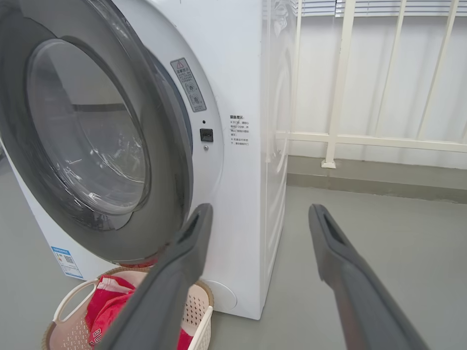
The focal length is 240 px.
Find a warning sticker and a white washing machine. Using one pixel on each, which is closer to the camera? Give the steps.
Warning sticker: at (179, 64), depth: about 37.0 cm
White washing machine: at (101, 145), depth: about 50.7 cm
Compare the depths: 37.0 < 50.7
Answer: warning sticker
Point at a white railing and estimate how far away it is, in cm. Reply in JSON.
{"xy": [331, 138], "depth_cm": 115.7}
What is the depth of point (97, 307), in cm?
50.4
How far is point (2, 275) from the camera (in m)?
0.724
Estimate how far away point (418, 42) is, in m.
1.005
